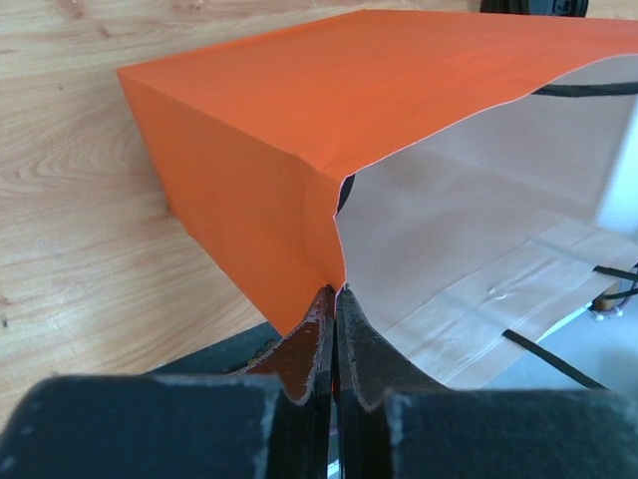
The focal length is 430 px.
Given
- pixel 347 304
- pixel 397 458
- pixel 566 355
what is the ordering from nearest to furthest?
pixel 397 458
pixel 347 304
pixel 566 355

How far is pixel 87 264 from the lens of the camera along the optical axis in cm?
32.9

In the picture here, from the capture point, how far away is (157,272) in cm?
34.8

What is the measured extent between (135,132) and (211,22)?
113 mm

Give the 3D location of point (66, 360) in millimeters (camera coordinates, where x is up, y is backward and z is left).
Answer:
(-90, -324, 186)

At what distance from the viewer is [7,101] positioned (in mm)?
307

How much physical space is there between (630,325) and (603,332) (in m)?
0.07

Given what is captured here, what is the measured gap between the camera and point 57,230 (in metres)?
0.32

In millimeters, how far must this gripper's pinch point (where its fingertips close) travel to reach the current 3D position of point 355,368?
70

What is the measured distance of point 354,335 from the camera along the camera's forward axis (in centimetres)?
9.7

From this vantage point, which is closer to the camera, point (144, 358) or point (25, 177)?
point (25, 177)

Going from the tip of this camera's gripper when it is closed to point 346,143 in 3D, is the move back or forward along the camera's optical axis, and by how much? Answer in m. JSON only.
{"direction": "back", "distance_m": 0.018}

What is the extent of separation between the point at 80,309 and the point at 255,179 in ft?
0.78

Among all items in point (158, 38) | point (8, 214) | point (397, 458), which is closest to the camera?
point (397, 458)

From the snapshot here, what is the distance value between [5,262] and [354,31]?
0.29 metres

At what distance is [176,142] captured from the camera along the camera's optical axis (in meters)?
0.24

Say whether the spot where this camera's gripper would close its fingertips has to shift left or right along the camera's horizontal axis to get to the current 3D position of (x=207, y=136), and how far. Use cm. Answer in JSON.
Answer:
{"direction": "left", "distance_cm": 5.4}

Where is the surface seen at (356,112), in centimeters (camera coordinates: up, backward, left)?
(4.5, -15.2, -1.3)

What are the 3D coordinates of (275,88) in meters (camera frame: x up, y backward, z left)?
(0.069, -0.198, 0.020)

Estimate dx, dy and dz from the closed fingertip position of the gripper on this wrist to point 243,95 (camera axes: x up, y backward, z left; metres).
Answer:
(0.083, -0.046, 0.039)

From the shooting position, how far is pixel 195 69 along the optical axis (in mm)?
262

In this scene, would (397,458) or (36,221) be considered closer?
(397,458)

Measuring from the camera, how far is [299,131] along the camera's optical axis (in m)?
0.15

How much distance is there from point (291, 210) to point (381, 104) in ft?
0.17

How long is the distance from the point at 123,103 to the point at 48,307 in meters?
0.16

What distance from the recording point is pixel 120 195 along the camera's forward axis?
1.104 ft

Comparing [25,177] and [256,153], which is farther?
[25,177]
